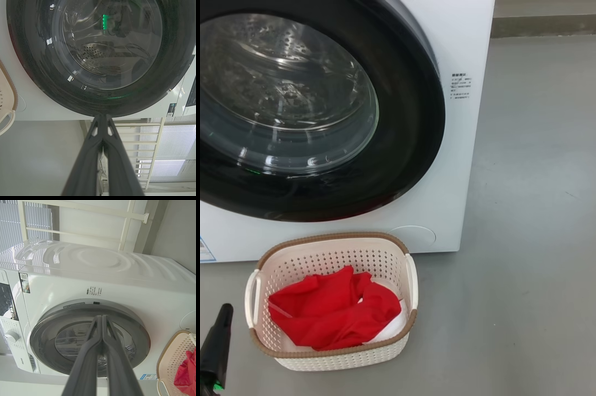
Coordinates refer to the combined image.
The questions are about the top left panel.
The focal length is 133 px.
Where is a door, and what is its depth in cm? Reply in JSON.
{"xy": [41, 81], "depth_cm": 40.7}
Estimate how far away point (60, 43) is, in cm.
40.4
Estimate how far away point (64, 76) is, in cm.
42.2
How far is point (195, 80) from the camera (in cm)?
44.0
